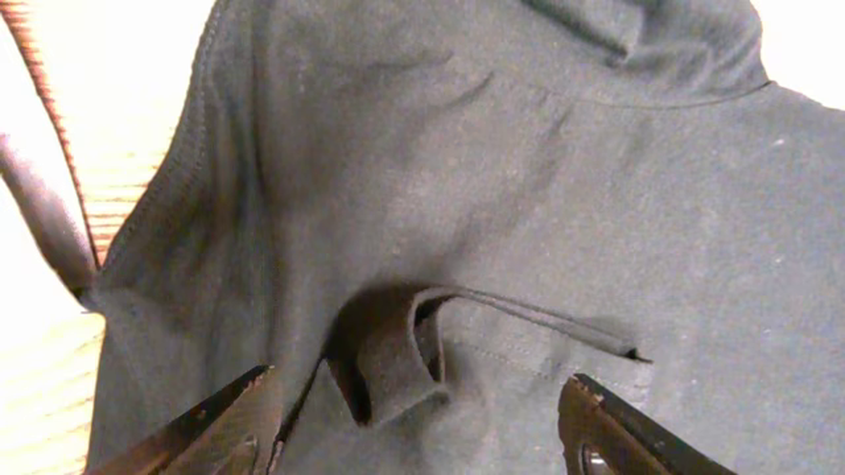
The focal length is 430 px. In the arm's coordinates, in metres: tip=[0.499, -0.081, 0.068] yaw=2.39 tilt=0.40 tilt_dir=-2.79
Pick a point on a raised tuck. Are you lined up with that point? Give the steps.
Raised tuck: at (390, 356)
Spot straight below the gripper: (386, 306)
Error right in the image: about 0.000 m
Error up in the image: about -0.014 m
Image right, in the arm's axes = (cos(yaw), sin(yaw)) = (cos(2.39), sin(2.39)) = (-0.731, 0.683)
Image up, in the arm's axes = (-sin(yaw), cos(yaw)) = (-0.683, -0.731)
Move = error right * image right + error up * image up = 0.000 * (-0.731, 0.683) + (-0.014) * (-0.683, -0.731) = (0.010, 0.010) m
Goal = tip + move = (0.499, -0.081) + (0.010, 0.010) = (0.509, -0.071) m
Length of the move = sqrt(0.010^2 + 0.010^2) = 0.014 m
Lined up (within 0.02 m)? 0.014 < 0.02, so yes
